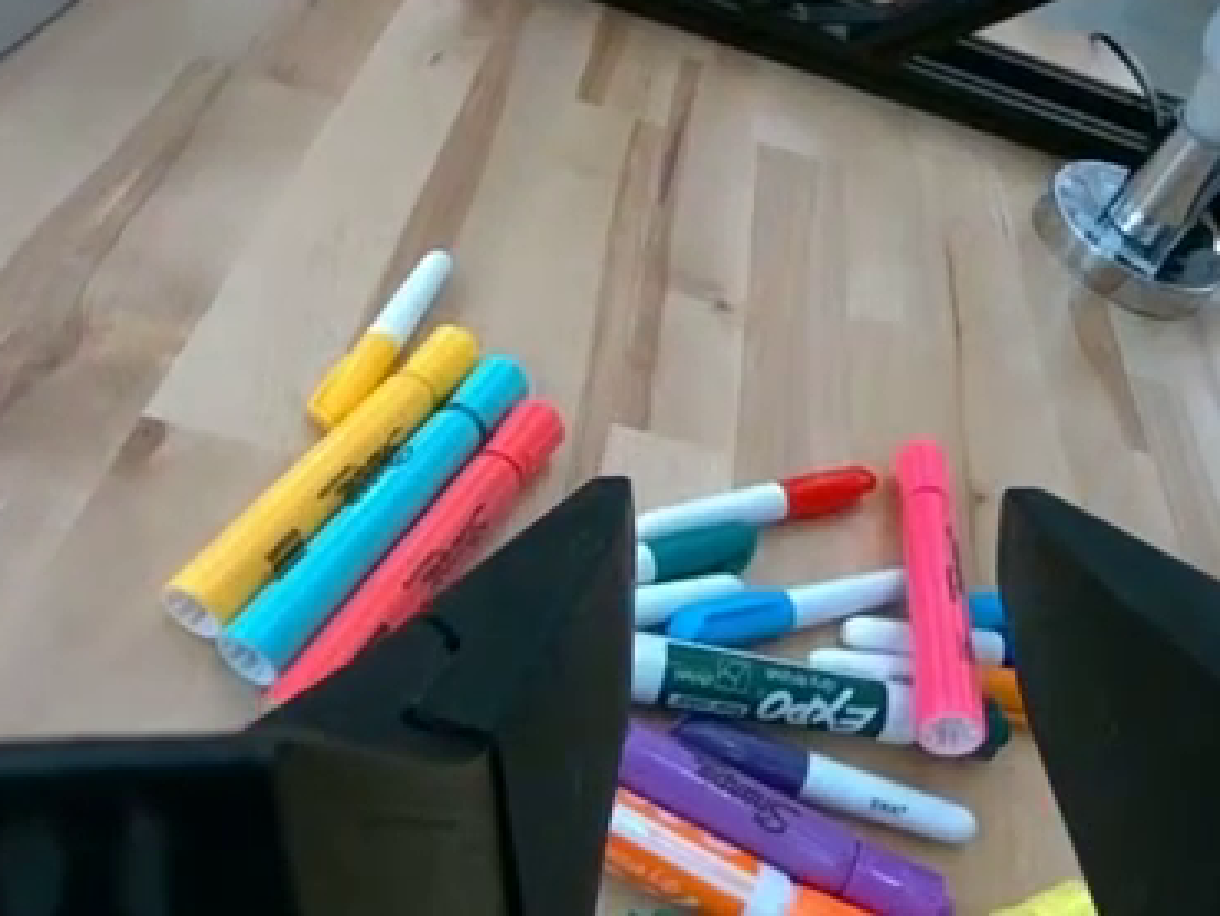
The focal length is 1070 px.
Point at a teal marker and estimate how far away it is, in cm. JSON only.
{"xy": [285, 613], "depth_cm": 25.6}
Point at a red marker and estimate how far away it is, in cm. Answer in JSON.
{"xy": [434, 553], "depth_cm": 28.2}
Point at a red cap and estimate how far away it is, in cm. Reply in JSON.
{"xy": [824, 494], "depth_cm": 35.0}
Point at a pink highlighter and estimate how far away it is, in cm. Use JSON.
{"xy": [947, 692], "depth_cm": 28.5}
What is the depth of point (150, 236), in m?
0.35
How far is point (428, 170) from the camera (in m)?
0.41
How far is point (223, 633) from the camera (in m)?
0.25
